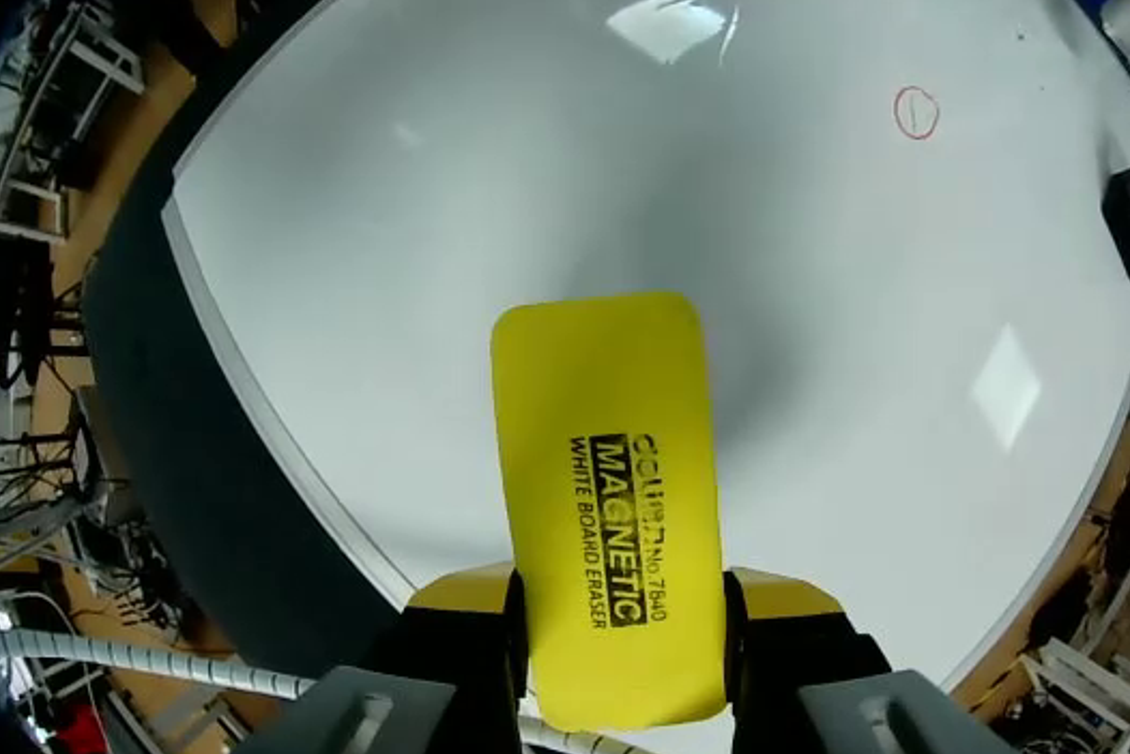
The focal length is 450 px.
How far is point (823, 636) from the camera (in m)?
0.069
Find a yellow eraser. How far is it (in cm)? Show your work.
Pixel: (602, 381)
Edges: (511, 524), (716, 503)
Size in the image = √((716 - 511)² + (524 - 503)²) = 206 px
Actual size ≈ 4.5 cm
Distance = focal length × actual size / size in the image = 450 × 4.5 / 206 = 9.8 cm
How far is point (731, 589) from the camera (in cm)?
9.5
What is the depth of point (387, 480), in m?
0.168
